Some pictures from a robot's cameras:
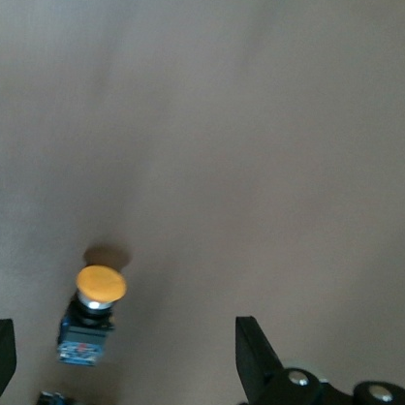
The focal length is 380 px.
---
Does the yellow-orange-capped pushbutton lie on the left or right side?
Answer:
Left
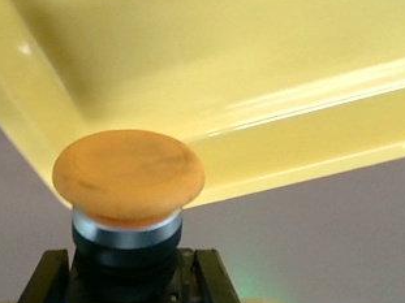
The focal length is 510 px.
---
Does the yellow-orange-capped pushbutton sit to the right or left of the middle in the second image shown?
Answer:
Left
